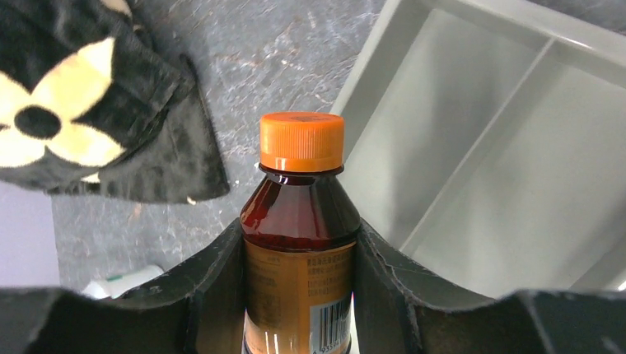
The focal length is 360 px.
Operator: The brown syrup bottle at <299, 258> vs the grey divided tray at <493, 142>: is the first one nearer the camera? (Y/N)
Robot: Y
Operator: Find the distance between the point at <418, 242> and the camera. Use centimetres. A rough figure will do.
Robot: About 20 cm.
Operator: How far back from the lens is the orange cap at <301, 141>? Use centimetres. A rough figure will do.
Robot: I'd estimate 11 cm.
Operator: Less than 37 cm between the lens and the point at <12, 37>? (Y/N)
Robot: Y
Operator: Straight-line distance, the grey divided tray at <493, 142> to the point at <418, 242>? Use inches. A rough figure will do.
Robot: About 3 in.
